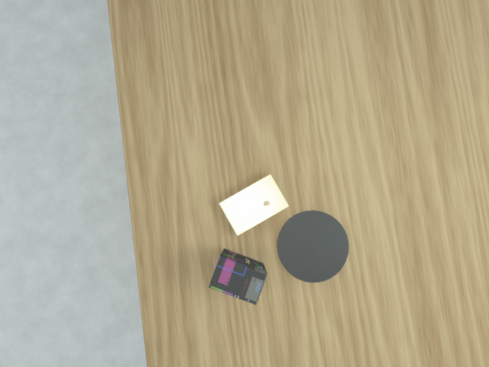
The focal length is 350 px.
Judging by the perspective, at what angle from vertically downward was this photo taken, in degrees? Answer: 4
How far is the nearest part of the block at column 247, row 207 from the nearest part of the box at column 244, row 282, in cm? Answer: 2.5
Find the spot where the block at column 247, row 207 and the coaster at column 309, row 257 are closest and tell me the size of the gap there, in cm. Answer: 1.6
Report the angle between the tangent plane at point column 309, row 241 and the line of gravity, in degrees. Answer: 90
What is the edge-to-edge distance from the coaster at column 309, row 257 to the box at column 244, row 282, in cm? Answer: 2.4
